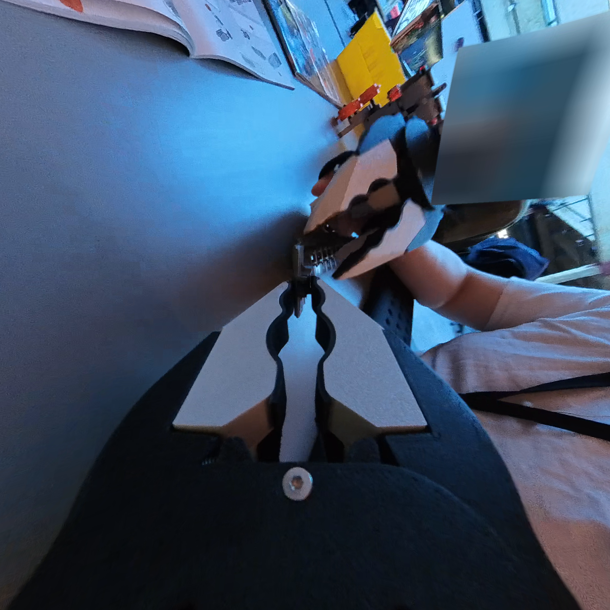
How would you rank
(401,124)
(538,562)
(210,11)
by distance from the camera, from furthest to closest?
(210,11), (401,124), (538,562)

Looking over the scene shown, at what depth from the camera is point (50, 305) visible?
0.309 feet

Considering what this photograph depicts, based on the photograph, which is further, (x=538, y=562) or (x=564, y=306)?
(x=564, y=306)

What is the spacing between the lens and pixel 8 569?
0.073 meters

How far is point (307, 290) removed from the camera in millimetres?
142

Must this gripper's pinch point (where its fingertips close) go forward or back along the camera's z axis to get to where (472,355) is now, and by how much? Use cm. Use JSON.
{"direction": "forward", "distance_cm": 20.7}

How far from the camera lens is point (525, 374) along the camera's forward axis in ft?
1.023

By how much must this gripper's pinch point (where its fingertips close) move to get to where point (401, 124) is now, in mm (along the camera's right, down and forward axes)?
(74, -123, 42)

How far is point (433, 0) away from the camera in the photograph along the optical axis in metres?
0.877

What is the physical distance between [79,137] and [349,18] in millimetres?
1287

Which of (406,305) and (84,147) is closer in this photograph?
(84,147)

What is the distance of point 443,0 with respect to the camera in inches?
171.32

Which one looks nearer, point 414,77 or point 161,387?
point 161,387

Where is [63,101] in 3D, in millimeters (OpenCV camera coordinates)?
(-109, -92, 116)

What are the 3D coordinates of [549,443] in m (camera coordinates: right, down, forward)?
(0.246, 0.140, 0.258)

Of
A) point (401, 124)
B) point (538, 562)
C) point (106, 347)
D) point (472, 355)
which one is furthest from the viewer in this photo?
point (472, 355)

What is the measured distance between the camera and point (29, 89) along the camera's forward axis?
0.351 ft

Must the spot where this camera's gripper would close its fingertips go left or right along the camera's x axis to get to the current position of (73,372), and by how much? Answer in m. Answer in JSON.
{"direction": "left", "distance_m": 0.085}

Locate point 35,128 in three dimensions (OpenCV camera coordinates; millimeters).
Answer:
(-111, -73, 105)

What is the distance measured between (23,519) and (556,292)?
55.3 cm

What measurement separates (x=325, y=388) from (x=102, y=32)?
0.220 metres

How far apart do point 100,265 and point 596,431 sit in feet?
1.372

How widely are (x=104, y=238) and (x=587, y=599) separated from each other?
414mm

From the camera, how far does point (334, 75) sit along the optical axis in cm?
51.0

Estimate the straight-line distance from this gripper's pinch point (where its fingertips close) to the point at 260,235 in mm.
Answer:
71

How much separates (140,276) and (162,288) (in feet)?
0.036

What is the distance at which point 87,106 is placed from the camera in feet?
0.406
